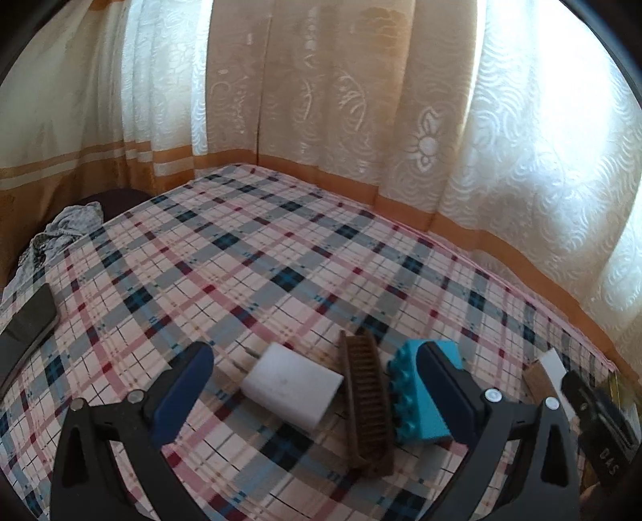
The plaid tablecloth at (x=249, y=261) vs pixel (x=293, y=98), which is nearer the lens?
The plaid tablecloth at (x=249, y=261)

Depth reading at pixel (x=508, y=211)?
24.1cm

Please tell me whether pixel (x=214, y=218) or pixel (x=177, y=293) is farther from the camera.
Pixel (x=214, y=218)

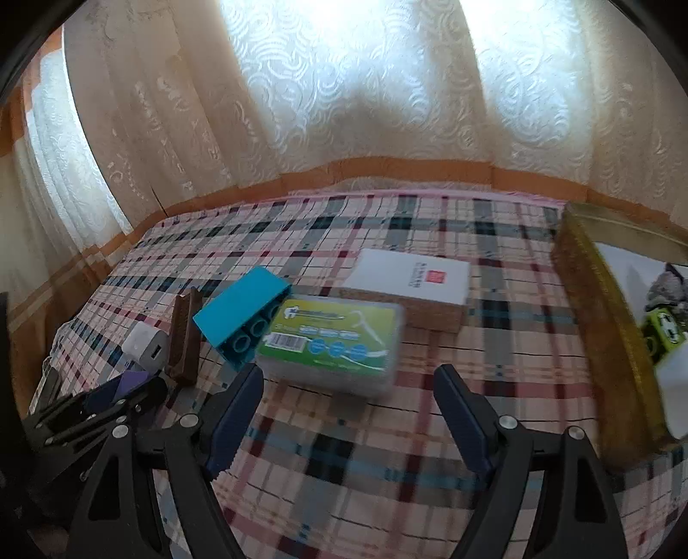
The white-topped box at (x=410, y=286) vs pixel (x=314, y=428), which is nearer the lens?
Pixel (x=314, y=428)

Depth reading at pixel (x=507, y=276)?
17.7cm

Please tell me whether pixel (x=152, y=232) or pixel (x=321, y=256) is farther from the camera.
Pixel (x=152, y=232)

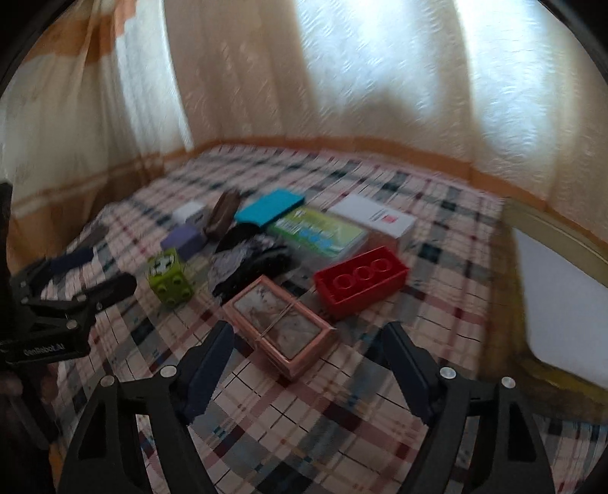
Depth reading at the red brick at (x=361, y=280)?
15.6cm

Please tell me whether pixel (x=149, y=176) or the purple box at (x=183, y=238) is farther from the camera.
Pixel (x=149, y=176)

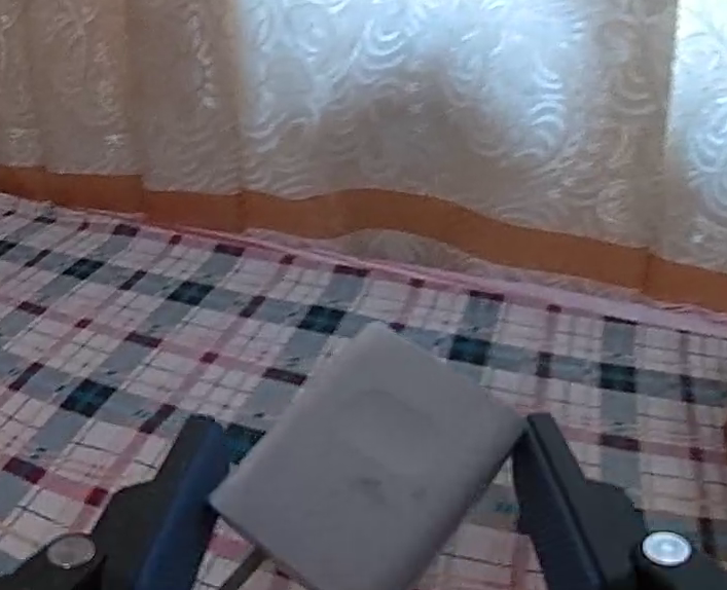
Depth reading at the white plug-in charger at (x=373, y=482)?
10.2cm

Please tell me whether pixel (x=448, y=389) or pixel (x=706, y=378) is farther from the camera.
Pixel (x=706, y=378)

